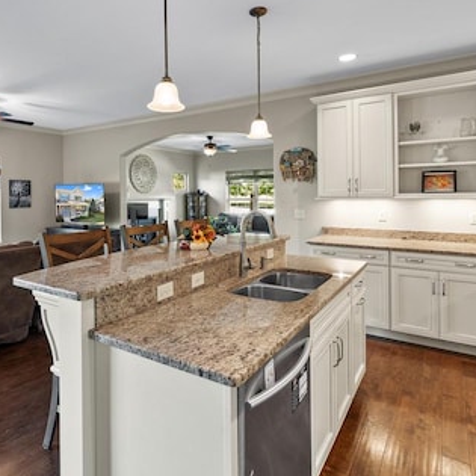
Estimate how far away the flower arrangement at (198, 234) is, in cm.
251.0
